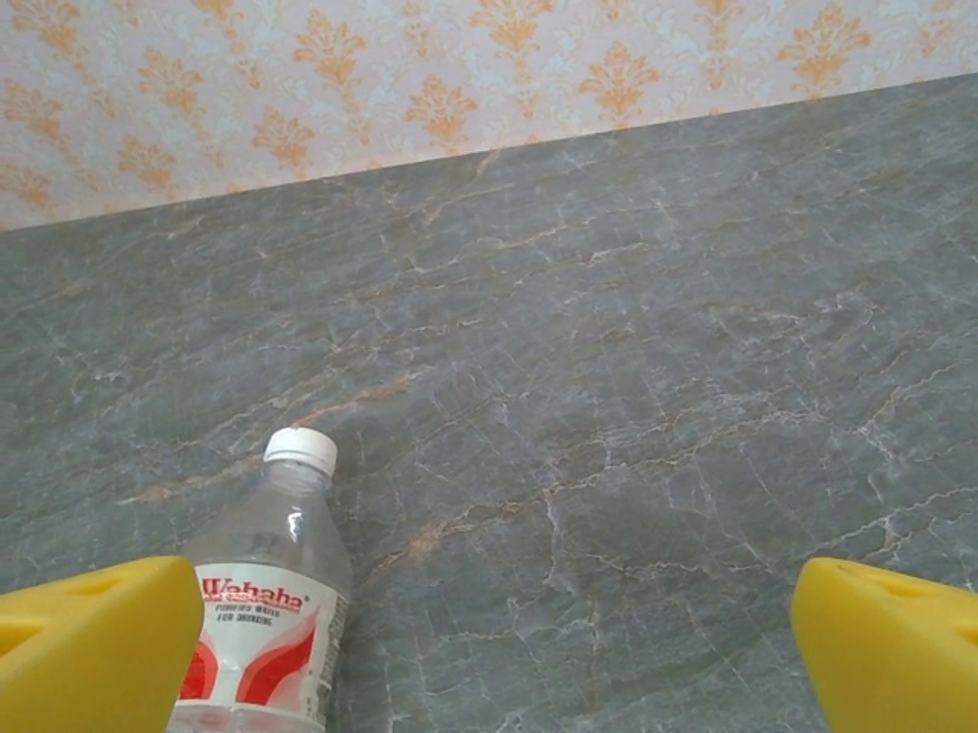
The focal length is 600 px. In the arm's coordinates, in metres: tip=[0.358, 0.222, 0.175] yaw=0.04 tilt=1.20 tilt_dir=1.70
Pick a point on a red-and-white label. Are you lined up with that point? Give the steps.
Red-and-white label: pixel (266, 652)
Spot straight below the gripper: below the picture
Error right in the picture ≈ -0.105 m
Error up in the picture ≈ 0.026 m
Picture right, in the arm's axes = (cos(yaw), sin(yaw)) = (cos(0.04), sin(0.04)) = (0.999, 0.040)
Picture up, in the arm's axes = (-sin(yaw), cos(yaw)) = (-0.040, 0.999)
Move = error right · picture right + error up · picture up = -0.105 · (0.999, 0.040) + 0.026 · (-0.040, 0.999) = (-0.106, 0.022) m
Target = tip + move = (0.358, 0.222) + (-0.106, 0.022) = (0.252, 0.244) m
Distance to move = √((-0.106)² + 0.022²) = 0.108 m
Lined up (within 0.02 m)? 0.108 ≥ 0.02, so no
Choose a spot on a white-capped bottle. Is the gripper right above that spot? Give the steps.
White-capped bottle: pixel (272, 561)
Spot straight below the gripper: below the picture
Error right in the picture ≈ -0.110 m
Error up in the picture ≈ 0.057 m
Picture right, in the arm's axes = (cos(yaw), sin(yaw)) = (cos(0.04), sin(0.04)) = (0.999, 0.040)
Picture up, in the arm's axes = (-sin(yaw), cos(yaw)) = (-0.040, 0.999)
Move = error right · picture right + error up · picture up = -0.110 · (0.999, 0.040) + 0.057 · (-0.040, 0.999) = (-0.112, 0.053) m
Target = tip + move = (0.358, 0.222) + (-0.112, 0.053) = (0.246, 0.275) m
Distance to move = √((-0.112)² + 0.053²) = 0.124 m
Lined up (within 0.02 m)? 0.124 ≥ 0.02, so no
